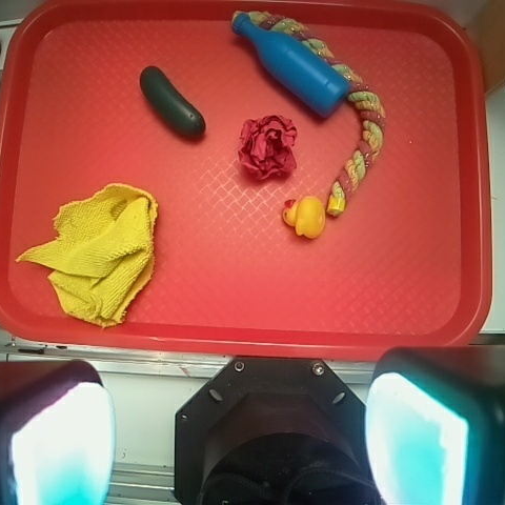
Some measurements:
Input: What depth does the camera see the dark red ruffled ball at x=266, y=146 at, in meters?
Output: 0.247
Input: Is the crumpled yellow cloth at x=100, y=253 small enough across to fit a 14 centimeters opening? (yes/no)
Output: Yes.
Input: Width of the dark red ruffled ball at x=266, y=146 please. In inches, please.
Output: 1.6
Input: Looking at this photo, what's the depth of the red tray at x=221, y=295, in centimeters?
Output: 27.9
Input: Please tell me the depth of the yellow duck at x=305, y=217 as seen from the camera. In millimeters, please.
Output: 257
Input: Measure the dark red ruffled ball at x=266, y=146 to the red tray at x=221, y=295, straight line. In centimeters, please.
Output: 11.8
